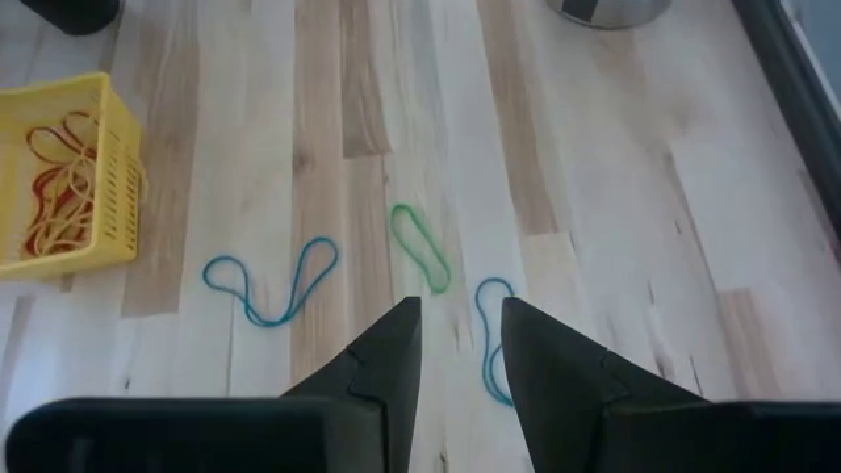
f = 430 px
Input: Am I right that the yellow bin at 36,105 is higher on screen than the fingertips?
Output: yes
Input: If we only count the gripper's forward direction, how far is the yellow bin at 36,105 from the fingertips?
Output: approx. 26.0 centimeters
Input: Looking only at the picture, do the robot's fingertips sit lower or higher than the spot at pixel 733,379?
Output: higher
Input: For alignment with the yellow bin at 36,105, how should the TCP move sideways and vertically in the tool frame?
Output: left by 32.2 centimeters, then up by 3.7 centimeters
